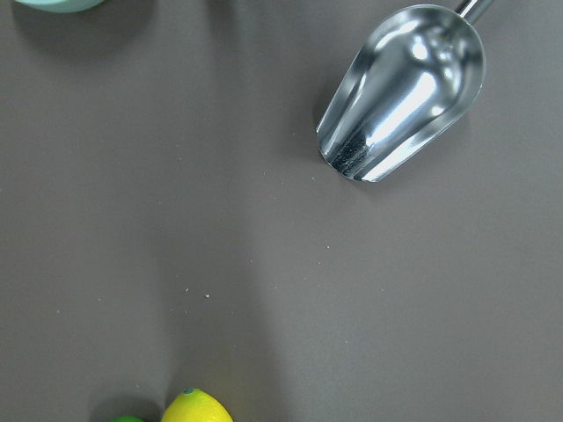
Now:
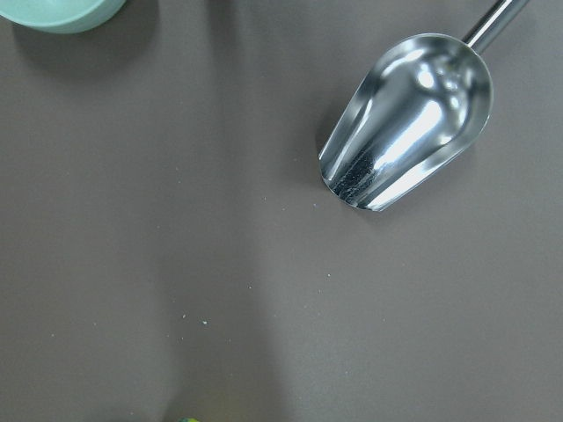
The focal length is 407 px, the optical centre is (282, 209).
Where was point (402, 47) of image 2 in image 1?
[395, 19]
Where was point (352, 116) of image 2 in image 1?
[347, 91]
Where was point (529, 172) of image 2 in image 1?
[521, 142]
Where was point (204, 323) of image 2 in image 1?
[206, 296]
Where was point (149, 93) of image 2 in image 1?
[148, 71]
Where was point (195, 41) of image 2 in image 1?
[192, 19]
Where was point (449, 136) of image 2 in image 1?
[443, 107]
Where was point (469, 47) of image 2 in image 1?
[461, 17]
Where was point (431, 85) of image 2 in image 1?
[425, 57]
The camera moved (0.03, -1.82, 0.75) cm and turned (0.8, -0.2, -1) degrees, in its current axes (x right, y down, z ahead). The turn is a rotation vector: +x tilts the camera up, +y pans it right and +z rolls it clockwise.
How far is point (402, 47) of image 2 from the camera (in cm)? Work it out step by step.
Same point in image 1: (395, 19)
Lens distortion: small
Corrected for the turn = (395, 19) rotated by (-0.8, 0.2, 1) degrees = (399, 28)
Disparity in y = 28 - 47 = -19 px
Pixels from centre = 28 - 209 = -181 px
Depth = (focal length * move down - pixels from centre * move ahead) / disparity = (407 * (-1.82) - (-181) * 0.75) / (-19) = (-740.74 - (-135.75)) / (-19) = -604.99 / (-19) = 31.8 cm
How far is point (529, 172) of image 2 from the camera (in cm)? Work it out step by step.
Same point in image 1: (521, 142)
Lens distortion: small
Corrected for the turn = (521, 142) rotated by (-0.8, 0.2, 1) degrees = (523, 152)
Disparity in y = 152 - 172 = -20 px
Pixels from centre = 152 - 209 = -57 px
Depth = (focal length * move down - pixels from centre * move ahead) / disparity = (407 * (-1.82) - (-57) * 0.75) / (-20) = (-740.74 - (-42.75)) / (-20) = -697.99 / (-20) = 34.9 cm
